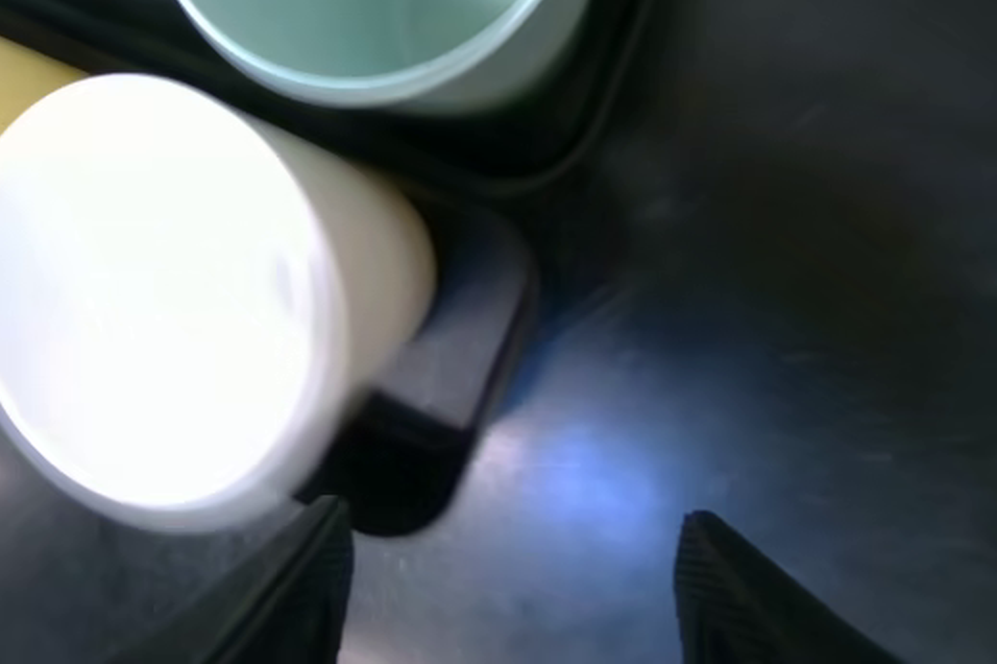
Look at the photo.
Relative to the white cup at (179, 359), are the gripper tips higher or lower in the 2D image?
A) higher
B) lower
B
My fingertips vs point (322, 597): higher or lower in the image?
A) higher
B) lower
A
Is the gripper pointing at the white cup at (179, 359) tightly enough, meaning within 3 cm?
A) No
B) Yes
A
